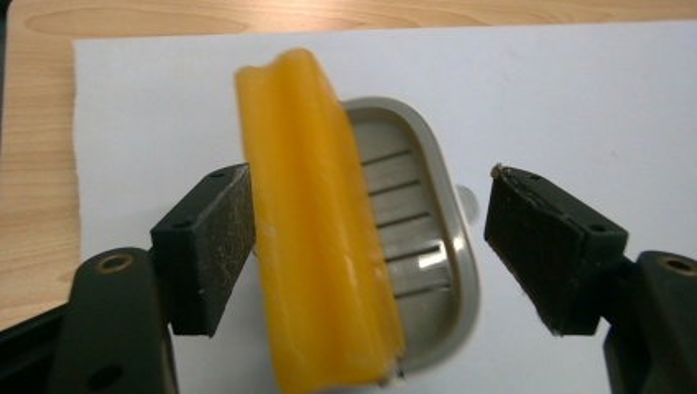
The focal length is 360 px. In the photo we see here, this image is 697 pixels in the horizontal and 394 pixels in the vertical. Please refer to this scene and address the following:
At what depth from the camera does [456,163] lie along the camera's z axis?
0.238 metres

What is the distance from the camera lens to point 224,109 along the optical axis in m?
0.220

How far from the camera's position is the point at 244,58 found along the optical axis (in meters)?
0.236

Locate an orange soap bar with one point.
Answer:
(318, 229)

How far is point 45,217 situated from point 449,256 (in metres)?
0.216

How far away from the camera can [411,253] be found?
0.168m

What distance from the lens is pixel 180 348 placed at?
0.165 meters

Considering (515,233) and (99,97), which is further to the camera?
(99,97)

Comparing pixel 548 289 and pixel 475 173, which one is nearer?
pixel 548 289

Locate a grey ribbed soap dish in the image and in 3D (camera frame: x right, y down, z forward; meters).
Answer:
(428,247), at (0.037, 0.024, 0.169)

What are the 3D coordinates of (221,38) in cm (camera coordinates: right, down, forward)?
(-8.6, -10.7, 23.8)

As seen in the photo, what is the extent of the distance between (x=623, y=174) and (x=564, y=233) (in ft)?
0.823

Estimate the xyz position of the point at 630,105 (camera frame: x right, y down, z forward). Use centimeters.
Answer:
(23.6, -7.7, 29.7)

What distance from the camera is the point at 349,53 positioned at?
25.3cm

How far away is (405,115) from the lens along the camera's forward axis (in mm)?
183

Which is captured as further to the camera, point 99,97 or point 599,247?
point 99,97

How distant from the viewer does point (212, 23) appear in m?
0.268

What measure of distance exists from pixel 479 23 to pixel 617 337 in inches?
12.18

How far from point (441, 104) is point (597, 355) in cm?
18.5
